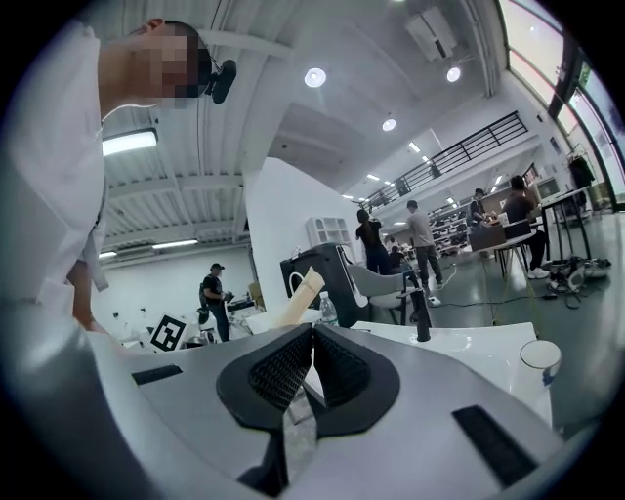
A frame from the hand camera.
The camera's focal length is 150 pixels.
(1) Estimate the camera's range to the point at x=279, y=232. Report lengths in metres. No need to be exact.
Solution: 2.60
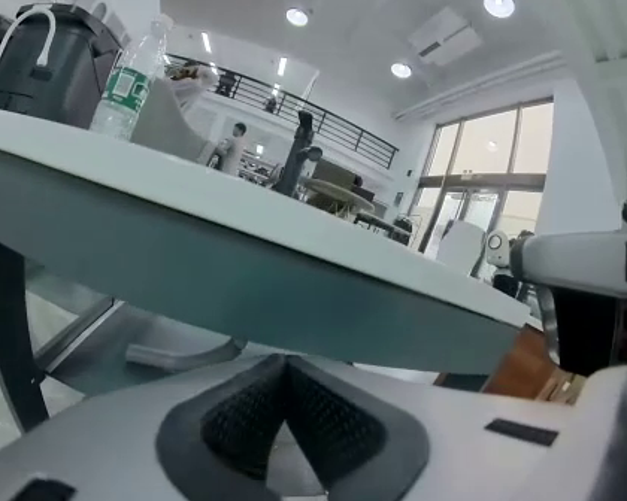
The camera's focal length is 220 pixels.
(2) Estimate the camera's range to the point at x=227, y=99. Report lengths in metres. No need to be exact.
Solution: 4.73
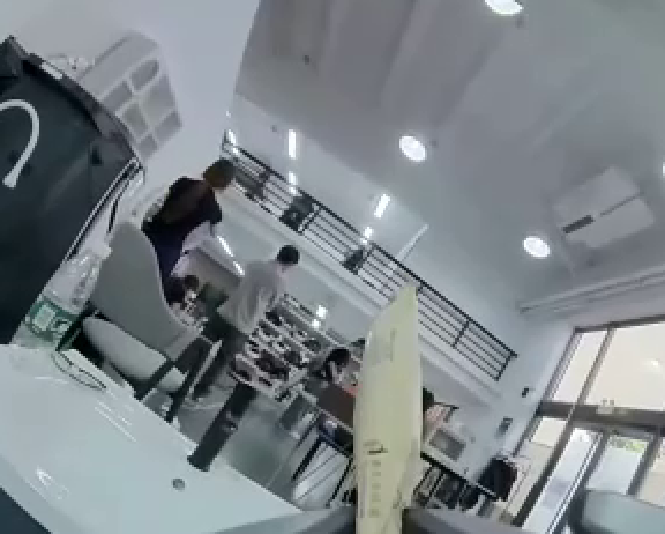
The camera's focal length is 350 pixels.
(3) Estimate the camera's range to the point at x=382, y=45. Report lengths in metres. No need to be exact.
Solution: 5.00
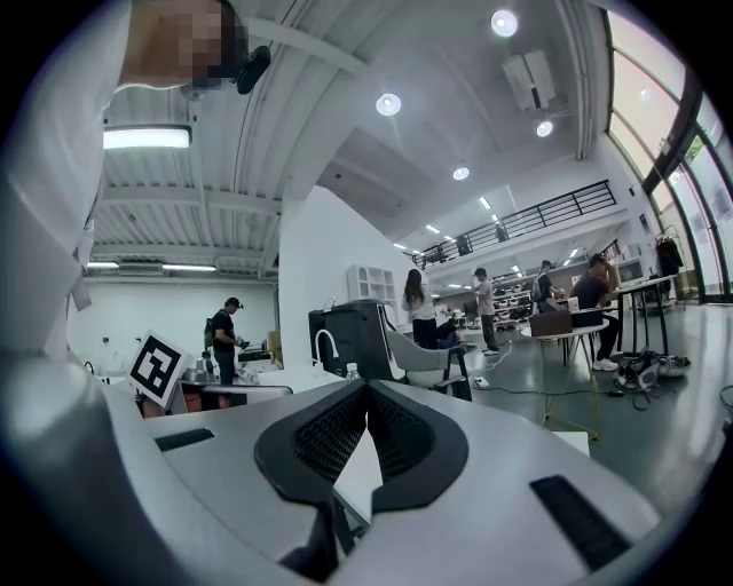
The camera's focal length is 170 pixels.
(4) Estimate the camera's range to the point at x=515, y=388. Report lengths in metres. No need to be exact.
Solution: 1.24
